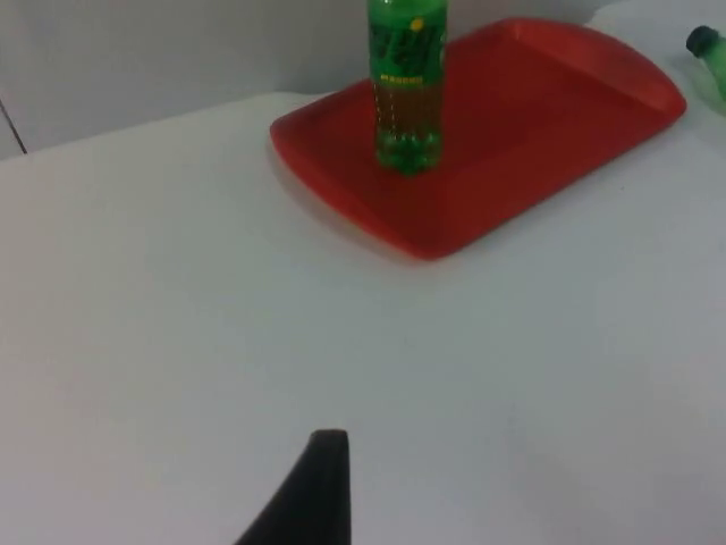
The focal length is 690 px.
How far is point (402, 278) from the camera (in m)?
0.565
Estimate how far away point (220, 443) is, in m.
0.466
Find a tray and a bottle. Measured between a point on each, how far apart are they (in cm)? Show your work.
Tray: at (550, 99), depth ≈ 73.5 cm
Bottle: at (406, 28), depth ≈ 54.4 cm
Offset in the image plane ≈ 16.2 cm
Depth offset = 73.5 − 54.4 = 19.1 cm
Distance = √(offset in the image plane² + depth offset²) = √(16.2² + 19.1²) = 25.0 cm
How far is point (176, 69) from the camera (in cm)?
71.7
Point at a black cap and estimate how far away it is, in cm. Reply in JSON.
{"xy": [705, 36], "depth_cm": 72.9}
